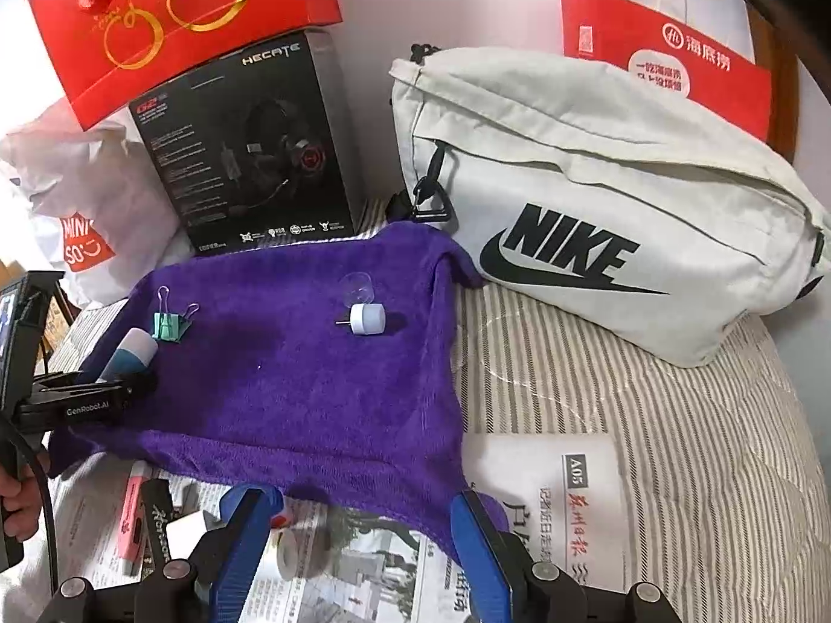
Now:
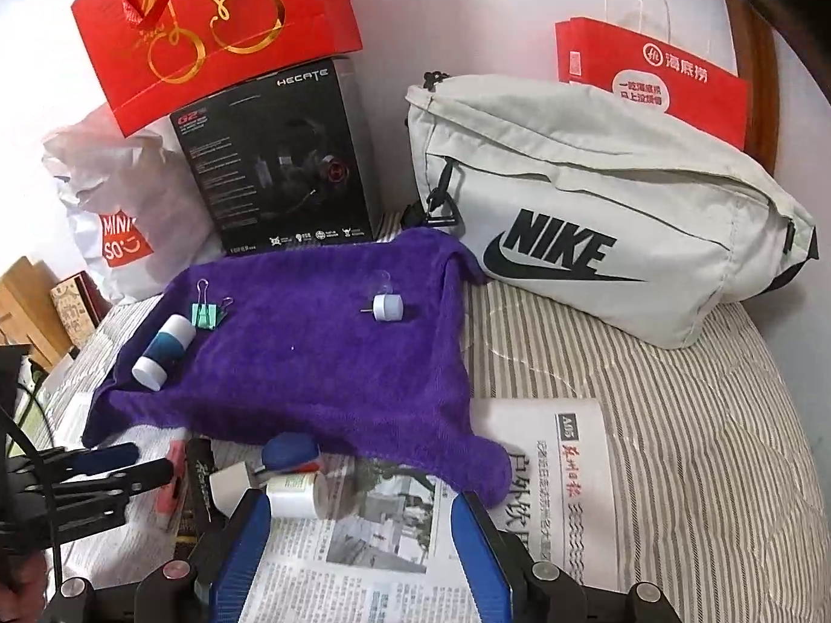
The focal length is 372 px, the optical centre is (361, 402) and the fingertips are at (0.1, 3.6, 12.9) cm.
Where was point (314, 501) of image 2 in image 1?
[278, 563]
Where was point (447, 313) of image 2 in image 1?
[437, 324]
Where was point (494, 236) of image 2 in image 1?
[494, 235]
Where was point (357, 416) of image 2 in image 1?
[334, 451]
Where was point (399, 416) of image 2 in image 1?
[382, 453]
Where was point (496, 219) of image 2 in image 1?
[496, 214]
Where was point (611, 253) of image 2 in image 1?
[631, 260]
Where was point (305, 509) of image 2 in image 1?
[269, 572]
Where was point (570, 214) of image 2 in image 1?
[584, 211]
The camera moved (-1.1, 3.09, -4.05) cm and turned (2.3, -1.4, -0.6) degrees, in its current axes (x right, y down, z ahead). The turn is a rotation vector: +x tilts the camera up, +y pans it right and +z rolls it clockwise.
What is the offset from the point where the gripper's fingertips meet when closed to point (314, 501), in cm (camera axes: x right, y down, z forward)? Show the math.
Same point in image 1: (278, 563)
Lens distortion: too large to triangulate
Depth ≈ 20.9 cm
Right of the camera ≈ -2.7 cm
Down from the camera ≈ 5.7 cm
From the fingertips = (right, down, depth) - fingertips = (-2.7, 5.7, 20.9) - (0.1, 3.6, 12.9) = (-2.8, 2.1, 8.0) cm
Would closing now pinch that exact spot? no
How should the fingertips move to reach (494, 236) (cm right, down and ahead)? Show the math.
Same point in image 1: (494, 235)
Lens distortion: too large to triangulate
Depth ≈ 28.1 cm
Right of the camera ≈ 11.4 cm
Down from the camera ≈ -14.1 cm
From the fingertips = (right, down, depth) - fingertips = (11.4, -14.1, 28.1) - (0.1, 3.6, 12.9) = (11.3, -17.7, 15.2) cm
Would closing now pinch that exact spot? no
